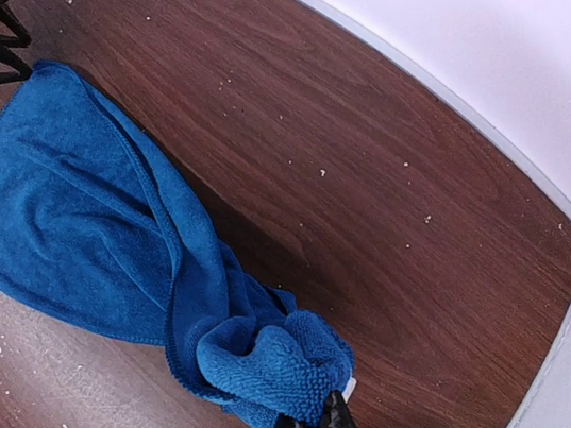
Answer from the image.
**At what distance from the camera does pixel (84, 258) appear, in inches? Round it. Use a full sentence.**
Pixel (84, 258) sits 12 inches from the camera.

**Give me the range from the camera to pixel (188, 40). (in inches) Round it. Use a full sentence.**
In this image, the depth of pixel (188, 40) is roughly 14 inches.

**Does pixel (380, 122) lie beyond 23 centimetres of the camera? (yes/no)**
Yes

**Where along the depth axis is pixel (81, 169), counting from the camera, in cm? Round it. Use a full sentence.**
From the lens, pixel (81, 169) is about 32 centimetres away.

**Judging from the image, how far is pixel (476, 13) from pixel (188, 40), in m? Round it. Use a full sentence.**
From pixel (476, 13) to pixel (188, 40) it is 0.31 metres.

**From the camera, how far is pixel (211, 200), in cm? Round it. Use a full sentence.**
The camera sees pixel (211, 200) at a depth of 32 centimetres.

